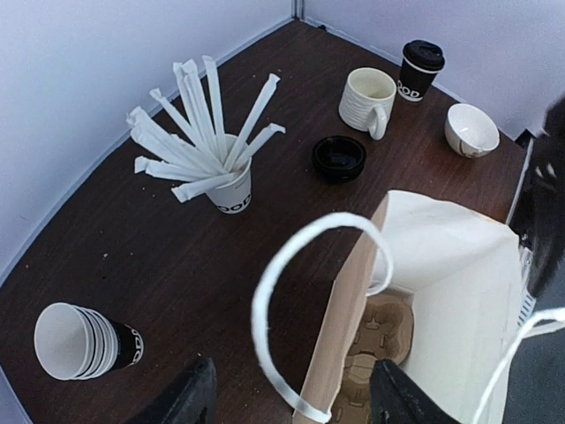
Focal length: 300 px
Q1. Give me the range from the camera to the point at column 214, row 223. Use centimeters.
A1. 46.8 centimeters

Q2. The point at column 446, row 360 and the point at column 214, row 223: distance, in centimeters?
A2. 38.0 centimeters

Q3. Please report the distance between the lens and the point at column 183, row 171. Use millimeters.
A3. 295 millimeters

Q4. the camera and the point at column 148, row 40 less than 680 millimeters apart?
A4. Yes

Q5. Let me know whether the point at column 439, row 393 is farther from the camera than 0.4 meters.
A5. No

